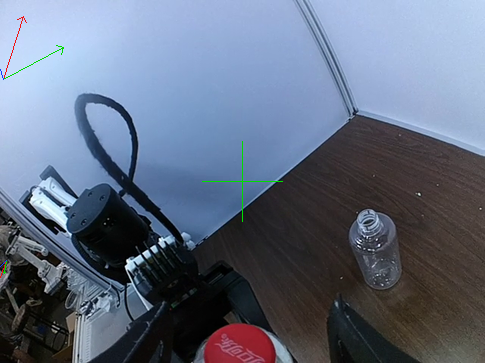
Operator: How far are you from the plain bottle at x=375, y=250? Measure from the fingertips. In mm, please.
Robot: Approx. 270 millimeters.
